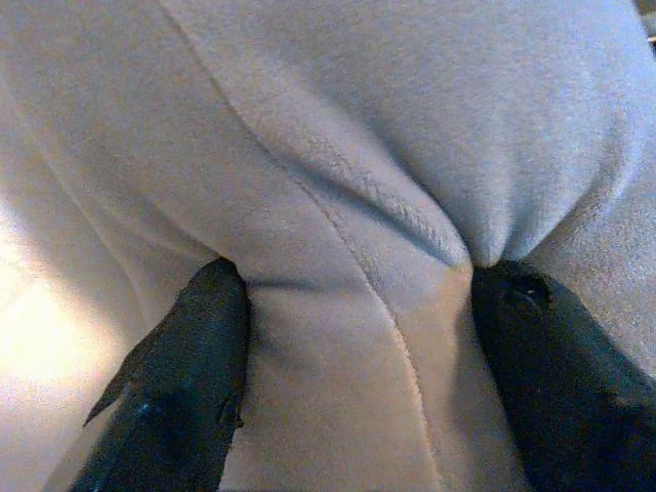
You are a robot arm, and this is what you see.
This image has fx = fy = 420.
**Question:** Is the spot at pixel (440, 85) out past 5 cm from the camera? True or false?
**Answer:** True

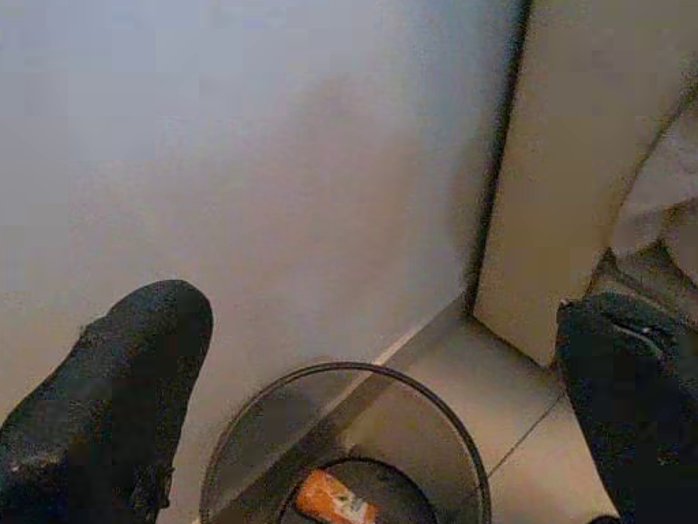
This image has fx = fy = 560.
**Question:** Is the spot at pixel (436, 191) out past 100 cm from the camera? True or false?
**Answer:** False

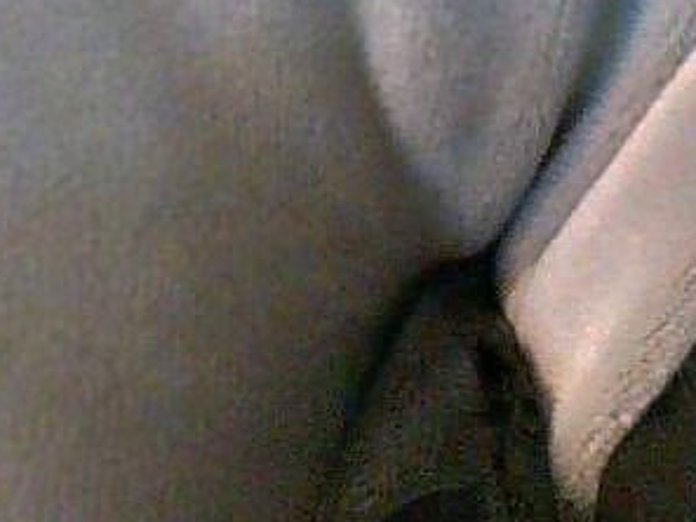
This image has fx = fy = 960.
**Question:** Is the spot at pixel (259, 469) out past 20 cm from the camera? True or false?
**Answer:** False

